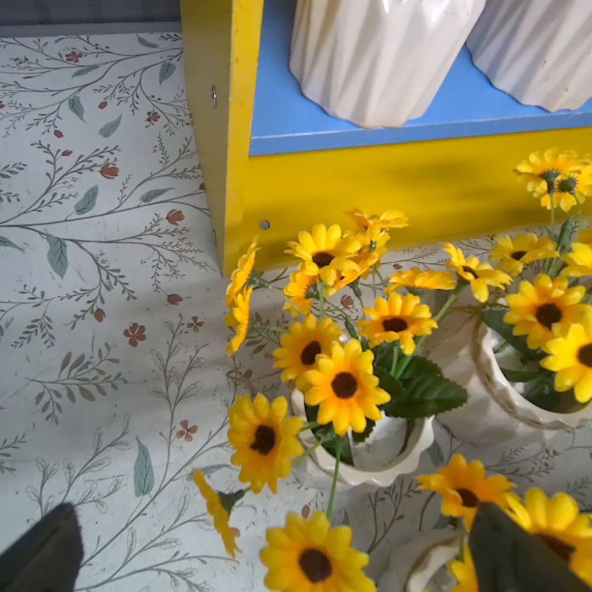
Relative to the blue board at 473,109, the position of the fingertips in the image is lower.
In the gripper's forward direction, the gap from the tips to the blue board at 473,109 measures 20.3 cm.
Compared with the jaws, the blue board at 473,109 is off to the right.
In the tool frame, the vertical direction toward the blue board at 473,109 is up.
